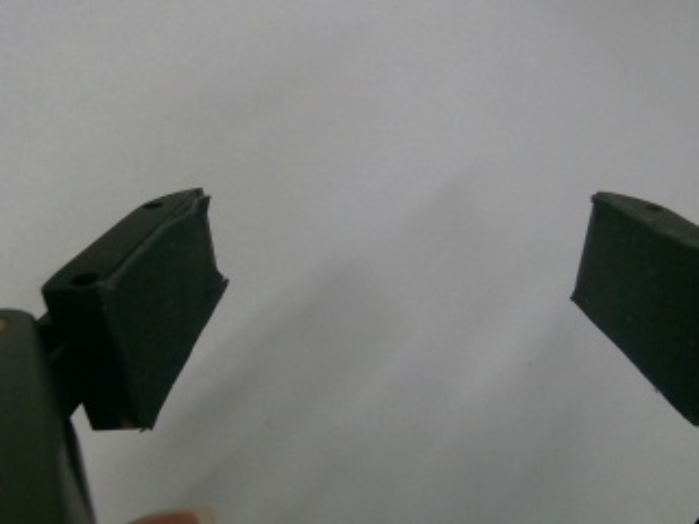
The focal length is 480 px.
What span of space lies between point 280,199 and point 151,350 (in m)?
0.08

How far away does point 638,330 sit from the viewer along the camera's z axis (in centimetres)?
8.5

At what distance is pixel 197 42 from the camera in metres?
0.17

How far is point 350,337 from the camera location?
0.14 m

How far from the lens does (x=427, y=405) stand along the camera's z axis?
0.13 meters

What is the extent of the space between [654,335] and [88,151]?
0.16 metres

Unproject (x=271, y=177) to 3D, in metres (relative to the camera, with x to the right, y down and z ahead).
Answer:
(-0.024, -0.026, 0.151)

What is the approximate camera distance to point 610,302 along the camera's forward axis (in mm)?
93

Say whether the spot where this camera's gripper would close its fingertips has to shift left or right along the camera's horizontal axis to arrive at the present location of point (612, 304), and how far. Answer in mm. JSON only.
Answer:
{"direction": "right", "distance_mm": 43}

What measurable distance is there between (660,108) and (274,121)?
146 millimetres

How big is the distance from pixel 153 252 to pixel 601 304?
0.09m

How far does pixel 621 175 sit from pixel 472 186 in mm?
56

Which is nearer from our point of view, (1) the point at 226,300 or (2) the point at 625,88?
(1) the point at 226,300

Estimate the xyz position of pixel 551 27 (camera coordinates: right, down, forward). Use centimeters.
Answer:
(8.1, -9.4, 18.4)

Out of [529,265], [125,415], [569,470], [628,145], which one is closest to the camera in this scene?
[125,415]

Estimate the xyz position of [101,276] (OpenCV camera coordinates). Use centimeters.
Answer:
(-3.6, 0.2, 7.0)

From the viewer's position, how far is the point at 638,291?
3.32 inches

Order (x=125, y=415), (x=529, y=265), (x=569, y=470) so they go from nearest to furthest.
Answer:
(x=125, y=415)
(x=569, y=470)
(x=529, y=265)

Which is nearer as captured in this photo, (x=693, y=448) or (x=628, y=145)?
(x=693, y=448)

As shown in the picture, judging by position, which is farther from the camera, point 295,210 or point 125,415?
point 295,210

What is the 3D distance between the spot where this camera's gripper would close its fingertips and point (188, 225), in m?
0.04

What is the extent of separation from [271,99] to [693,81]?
0.17 meters

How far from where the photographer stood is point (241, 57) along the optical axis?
0.543 feet

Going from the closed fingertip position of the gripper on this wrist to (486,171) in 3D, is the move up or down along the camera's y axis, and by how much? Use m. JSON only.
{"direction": "up", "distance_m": 0.026}

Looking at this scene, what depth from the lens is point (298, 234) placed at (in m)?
0.14

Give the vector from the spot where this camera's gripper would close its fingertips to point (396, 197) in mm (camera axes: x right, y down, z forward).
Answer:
(5, -16, 45)

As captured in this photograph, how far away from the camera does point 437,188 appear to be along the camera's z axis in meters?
0.15
